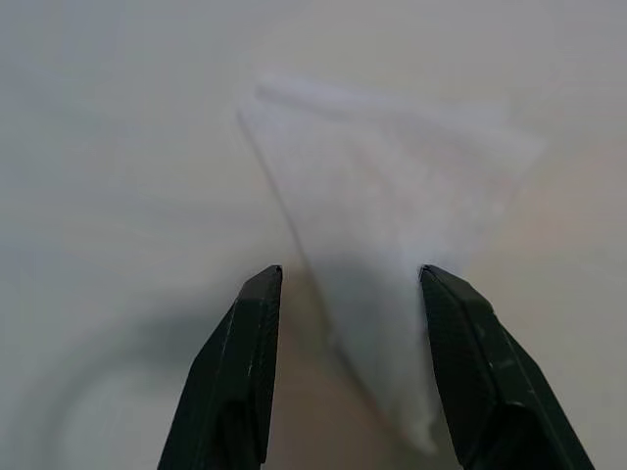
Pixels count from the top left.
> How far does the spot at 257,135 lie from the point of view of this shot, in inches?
4.8
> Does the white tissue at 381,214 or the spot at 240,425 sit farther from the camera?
white tissue at 381,214
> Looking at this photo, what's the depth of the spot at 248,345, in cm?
7.3
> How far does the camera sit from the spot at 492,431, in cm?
6.8
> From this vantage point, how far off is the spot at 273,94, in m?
0.122
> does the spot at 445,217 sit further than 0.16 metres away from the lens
Nope
